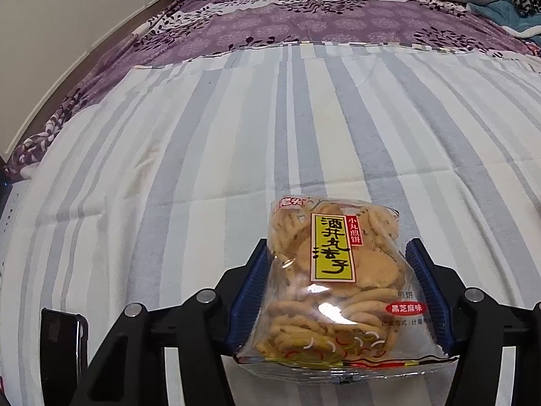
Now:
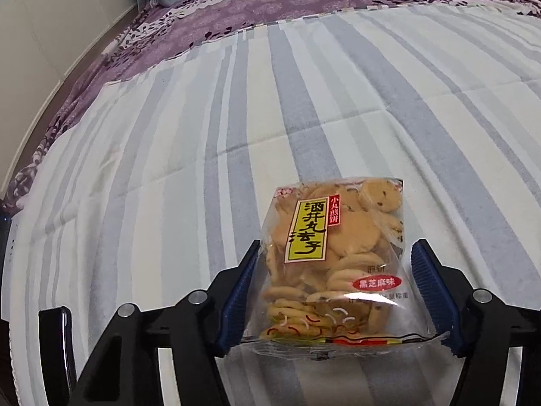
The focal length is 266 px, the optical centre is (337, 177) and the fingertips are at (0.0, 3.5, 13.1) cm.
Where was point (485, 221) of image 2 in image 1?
[528, 283]
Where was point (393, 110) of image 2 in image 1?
[461, 174]
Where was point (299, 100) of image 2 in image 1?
[374, 145]
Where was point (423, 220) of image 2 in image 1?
[485, 279]
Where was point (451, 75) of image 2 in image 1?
[505, 142]
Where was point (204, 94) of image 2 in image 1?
[264, 111]
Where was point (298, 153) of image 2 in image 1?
[379, 203]
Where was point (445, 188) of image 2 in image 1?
[503, 255]
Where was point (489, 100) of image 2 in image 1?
[535, 172]
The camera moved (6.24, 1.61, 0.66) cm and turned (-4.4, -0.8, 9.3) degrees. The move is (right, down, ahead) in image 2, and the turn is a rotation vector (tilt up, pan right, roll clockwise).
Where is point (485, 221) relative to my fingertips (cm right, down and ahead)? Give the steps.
Same point in image 1: (528, 283)
Lens distortion: too large to triangulate
Estimated depth ≈ 14.2 cm
Right of the camera ≈ 9.0 cm
Down from the camera ≈ 2.7 cm
From the fingertips = (right, down, depth) − fingertips = (9.0, 2.7, 14.2) − (0.0, 3.5, 13.1) = (9.0, -0.8, 1.1) cm
If I closed now, would that point be between the fingertips? no
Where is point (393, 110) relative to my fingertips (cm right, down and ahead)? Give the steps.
Same point in image 1: (461, 174)
Lens distortion: too large to triangulate
Estimated depth ≈ 20.5 cm
Right of the camera ≈ 4.4 cm
Down from the camera ≈ -5.3 cm
From the fingertips = (right, down, depth) − fingertips = (4.4, -5.3, 20.5) − (0.0, 3.5, 13.1) = (4.4, -8.8, 7.4) cm
If I closed now, would that point be between the fingertips? no
